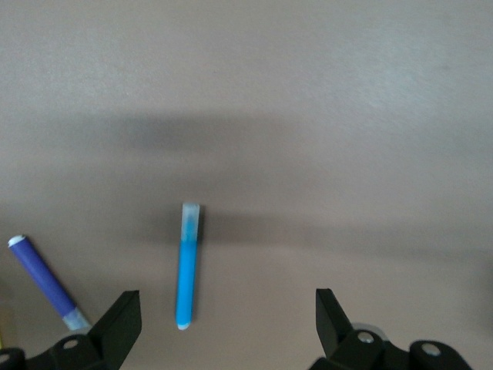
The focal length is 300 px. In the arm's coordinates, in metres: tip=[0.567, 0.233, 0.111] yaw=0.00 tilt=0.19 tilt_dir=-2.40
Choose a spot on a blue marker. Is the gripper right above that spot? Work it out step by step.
Blue marker: pixel (19, 244)
Going straight down, the gripper lands at: (252, 220)
Offset right in the picture ≈ -0.236 m
Offset up in the picture ≈ -0.029 m
Picture right, in the arm's axes = (cos(yaw), sin(yaw)) = (cos(0.00), sin(0.00)) = (1.000, 0.000)
Picture up, in the arm's axes = (-sin(yaw), cos(yaw)) = (0.000, 1.000)
Move = offset right × picture right + offset up × picture up = -0.236 × (1.000, 0.000) + (-0.029) × (0.000, 1.000) = (-0.236, -0.029) m
Target = tip + move = (0.567, 0.233) + (-0.236, -0.029) = (0.331, 0.204) m
Length of the move = √((-0.236)² + (-0.029)²) = 0.238 m
Lined up (within 0.02 m)? 0.238 ≥ 0.02, so no
